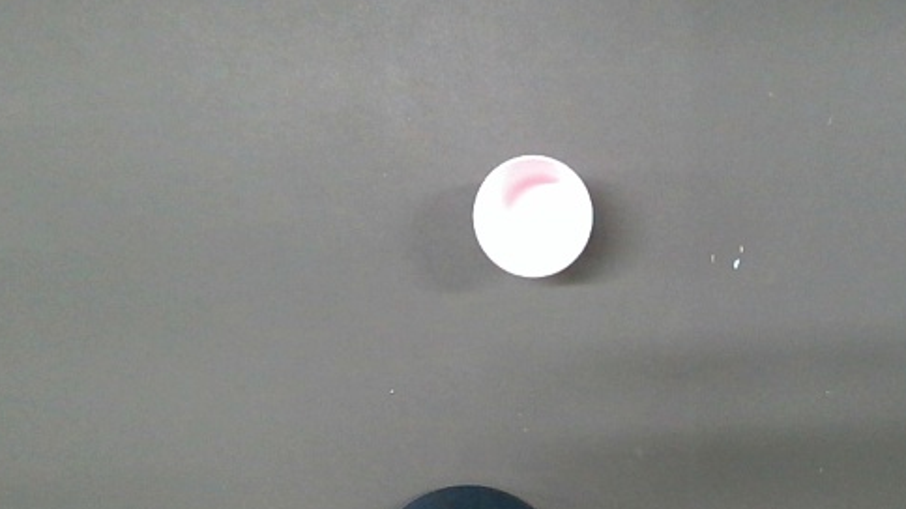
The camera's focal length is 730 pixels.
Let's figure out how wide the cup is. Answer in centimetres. 7.7
